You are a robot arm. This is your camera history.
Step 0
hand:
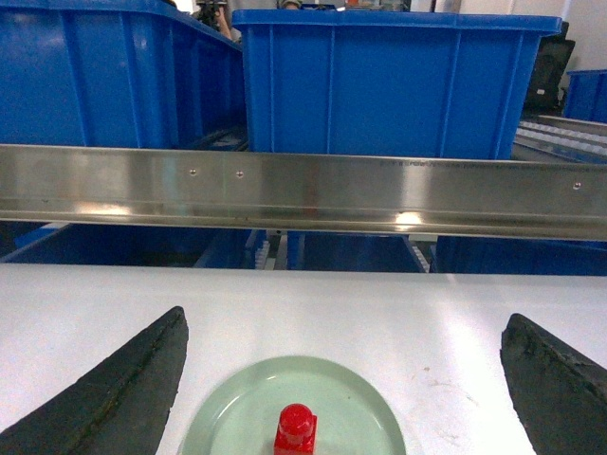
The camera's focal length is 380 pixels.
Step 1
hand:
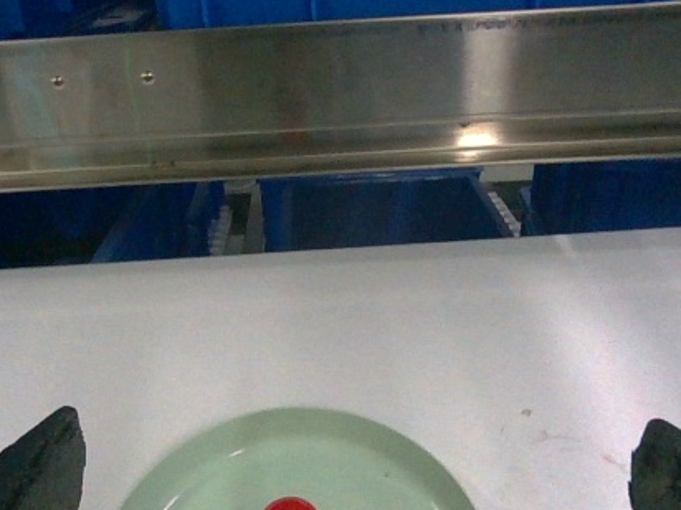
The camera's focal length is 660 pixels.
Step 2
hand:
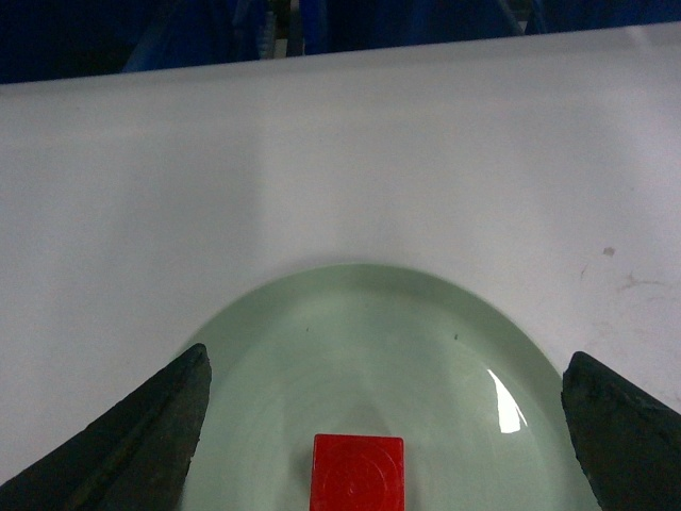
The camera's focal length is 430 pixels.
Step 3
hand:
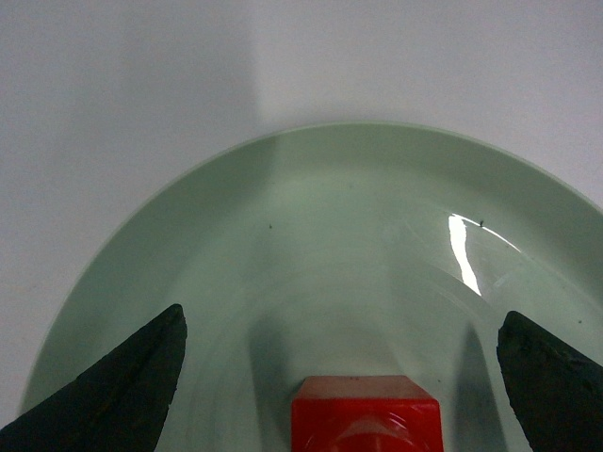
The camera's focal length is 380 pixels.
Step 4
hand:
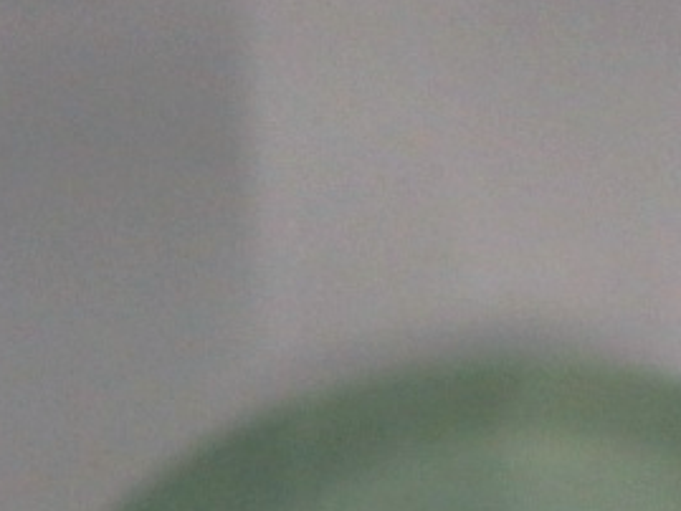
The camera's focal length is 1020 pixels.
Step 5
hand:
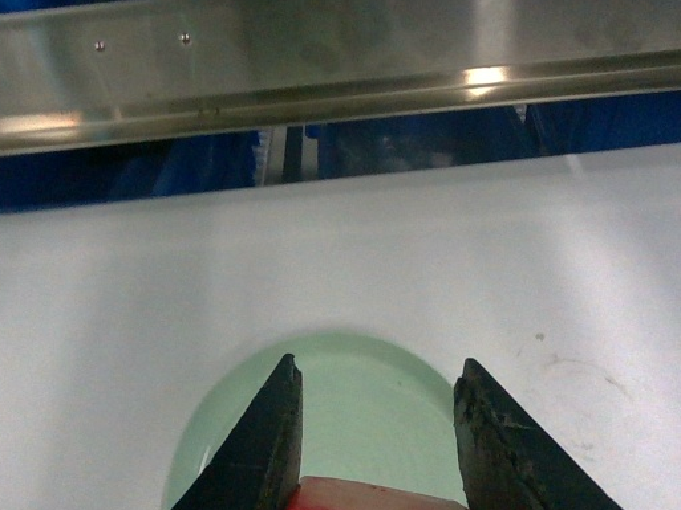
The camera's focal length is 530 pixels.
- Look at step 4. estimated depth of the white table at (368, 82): 22.4 centimeters
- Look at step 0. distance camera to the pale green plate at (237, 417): 34.8 centimeters
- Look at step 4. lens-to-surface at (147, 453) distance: 18.7 centimeters
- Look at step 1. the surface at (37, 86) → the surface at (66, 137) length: 3.6 centimeters
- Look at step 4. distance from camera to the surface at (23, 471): 18.9 centimeters
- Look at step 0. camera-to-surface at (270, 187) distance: 46.4 centimeters
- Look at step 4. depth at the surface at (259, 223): 21.0 centimeters
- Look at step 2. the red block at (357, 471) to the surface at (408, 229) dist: 12.4 centimeters
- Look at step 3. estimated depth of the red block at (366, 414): 8.6 centimeters
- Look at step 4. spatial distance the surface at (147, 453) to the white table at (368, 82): 9.2 centimeters
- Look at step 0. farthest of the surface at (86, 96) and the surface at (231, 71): The surface at (231, 71)
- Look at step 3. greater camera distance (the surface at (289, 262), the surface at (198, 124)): The surface at (198, 124)
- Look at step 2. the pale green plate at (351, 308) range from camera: 20.5 centimeters
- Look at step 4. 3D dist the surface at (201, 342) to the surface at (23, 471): 4.0 centimeters
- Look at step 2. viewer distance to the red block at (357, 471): 15.2 centimeters
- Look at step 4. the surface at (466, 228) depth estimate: 20.2 centimeters
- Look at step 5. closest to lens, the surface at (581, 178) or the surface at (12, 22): The surface at (12, 22)
